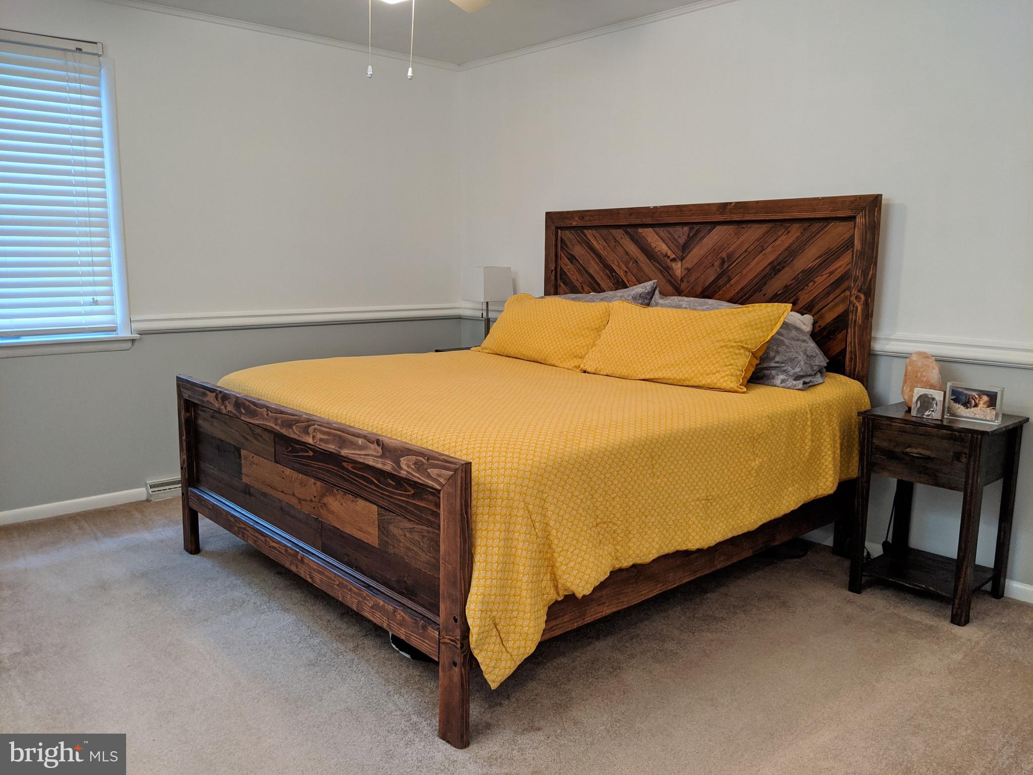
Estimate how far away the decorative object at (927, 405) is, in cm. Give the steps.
Edges: (912, 401), (943, 406)
True size ≈ 11.5 cm
Size in pixels = sqrt((943 - 912)^2 + (406 - 401)^2) = 31 px
Focal length ≈ 810 px
Depth = focal length * true size / size in pixels = 810 * 11.5 / 31 = 300.5 cm
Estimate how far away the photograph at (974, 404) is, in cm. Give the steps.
Edges: (945, 399), (1002, 405)
True size ≈ 20.7 cm
Size in pixels = sqrt((1002 - 945)^2 + (405 - 399)^2) = 57 px
Depth = focal length * true size / size in pixels = 810 * 20.7 / 57 = 294.2 cm
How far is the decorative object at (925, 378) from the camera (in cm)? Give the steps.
Edges: (911, 354), (911, 406)
True size ≈ 20.0 cm
Size in pixels = 406 - 354 = 52 px
Depth = focal length * true size / size in pixels = 810 * 20.0 / 52 = 311.5 cm
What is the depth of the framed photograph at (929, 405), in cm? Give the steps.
Edges: (912, 401), (943, 406)
True size ≈ 11.6 cm
Size in pixels = sqrt((943 - 912)^2 + (406 - 401)^2) = 31 px
Depth = focal length * true size / size in pixels = 810 * 11.6 / 31 = 303.1 cm
